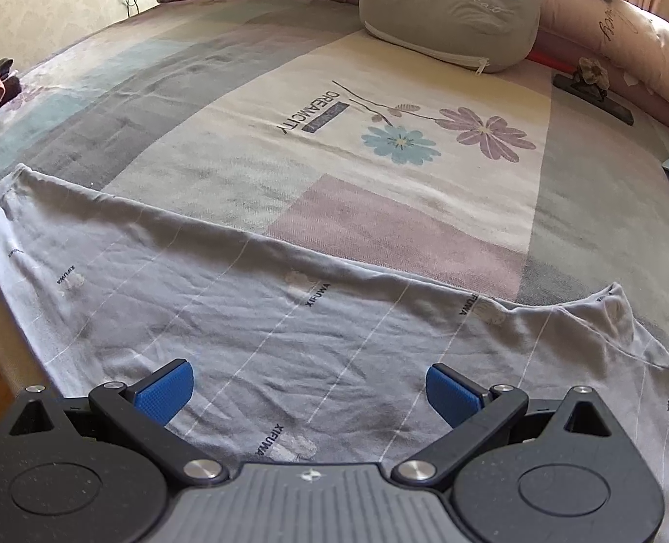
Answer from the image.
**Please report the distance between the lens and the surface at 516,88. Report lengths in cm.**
Maybe 43.2 centimetres.

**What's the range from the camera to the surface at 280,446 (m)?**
0.159 metres.

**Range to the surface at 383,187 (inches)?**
11.0 inches from the camera.

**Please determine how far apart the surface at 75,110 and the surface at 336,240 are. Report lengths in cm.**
They're about 46.6 centimetres apart.

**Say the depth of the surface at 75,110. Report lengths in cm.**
Approximately 39.4 centimetres.

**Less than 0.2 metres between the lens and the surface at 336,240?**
nope

